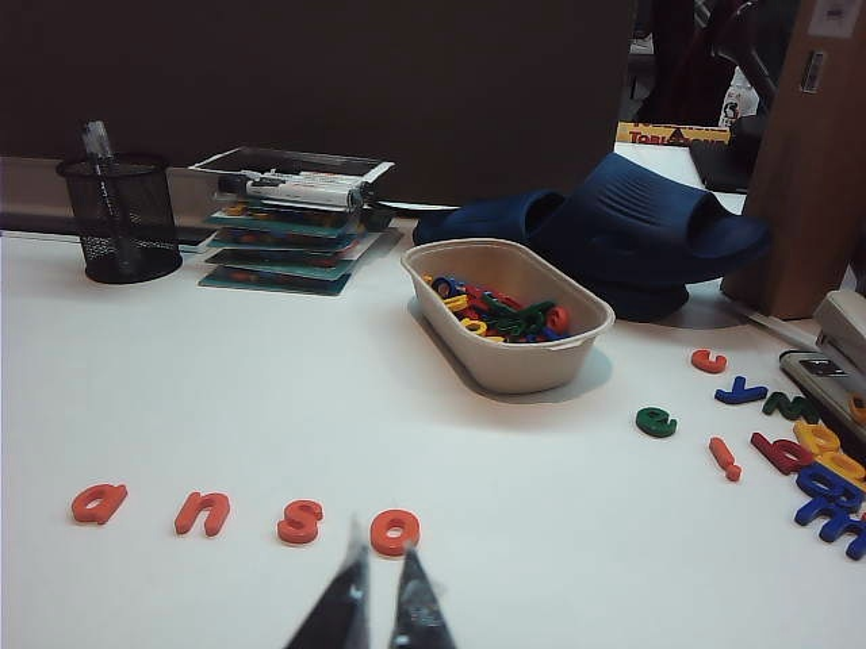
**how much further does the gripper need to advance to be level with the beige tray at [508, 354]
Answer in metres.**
Approximately 0.255m.

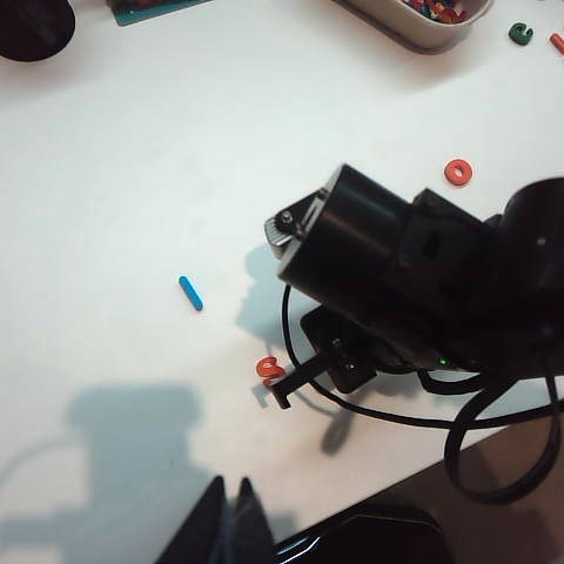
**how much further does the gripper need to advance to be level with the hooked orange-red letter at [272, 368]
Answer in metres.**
Approximately 0.274m.

